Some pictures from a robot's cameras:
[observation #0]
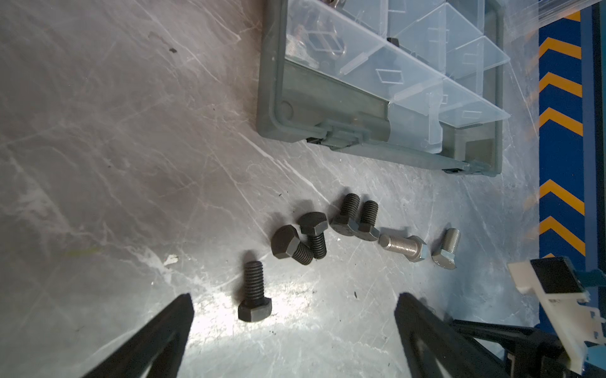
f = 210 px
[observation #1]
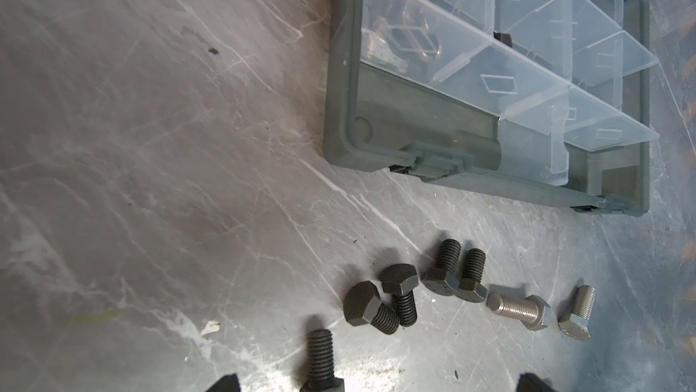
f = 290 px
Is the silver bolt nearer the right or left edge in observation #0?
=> right
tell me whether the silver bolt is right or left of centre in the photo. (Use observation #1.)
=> right
